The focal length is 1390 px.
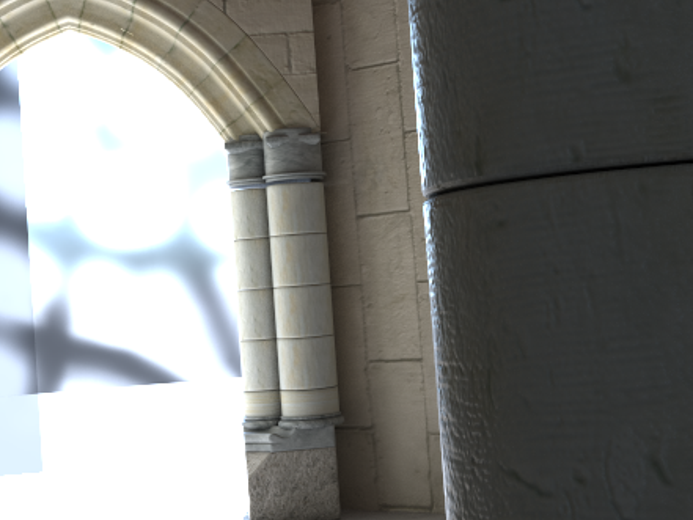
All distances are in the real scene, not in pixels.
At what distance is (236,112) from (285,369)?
1.21m

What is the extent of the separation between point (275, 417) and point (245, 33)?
1743 mm

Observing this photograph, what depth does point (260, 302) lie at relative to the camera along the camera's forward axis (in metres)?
6.39

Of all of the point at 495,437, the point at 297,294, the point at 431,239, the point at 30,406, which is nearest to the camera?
the point at 495,437

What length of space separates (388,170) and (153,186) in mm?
2187

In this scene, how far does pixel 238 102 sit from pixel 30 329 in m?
2.35

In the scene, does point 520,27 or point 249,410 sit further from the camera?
point 249,410

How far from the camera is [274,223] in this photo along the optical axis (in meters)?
6.30

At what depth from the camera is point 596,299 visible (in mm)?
625

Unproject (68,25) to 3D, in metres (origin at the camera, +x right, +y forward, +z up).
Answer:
(-1.27, 6.41, 1.07)

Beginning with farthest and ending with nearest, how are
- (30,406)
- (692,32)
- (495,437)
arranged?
(30,406), (495,437), (692,32)

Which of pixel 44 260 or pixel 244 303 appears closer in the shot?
pixel 244 303

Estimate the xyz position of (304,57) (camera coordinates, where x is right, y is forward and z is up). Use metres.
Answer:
(-0.19, 6.31, 0.92)

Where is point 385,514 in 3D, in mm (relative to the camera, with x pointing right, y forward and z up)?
(179, 6296, -1146)

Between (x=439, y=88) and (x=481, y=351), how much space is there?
133 mm

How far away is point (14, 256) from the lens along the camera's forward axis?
7.99 m

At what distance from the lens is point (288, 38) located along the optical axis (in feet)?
20.7

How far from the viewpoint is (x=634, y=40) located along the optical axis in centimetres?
62

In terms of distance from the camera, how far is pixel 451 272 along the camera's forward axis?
69 centimetres

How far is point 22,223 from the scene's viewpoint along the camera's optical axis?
8007 millimetres

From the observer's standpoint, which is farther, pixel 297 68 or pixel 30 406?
pixel 30 406

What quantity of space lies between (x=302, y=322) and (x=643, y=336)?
5.64 m

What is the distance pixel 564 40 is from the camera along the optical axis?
630 millimetres
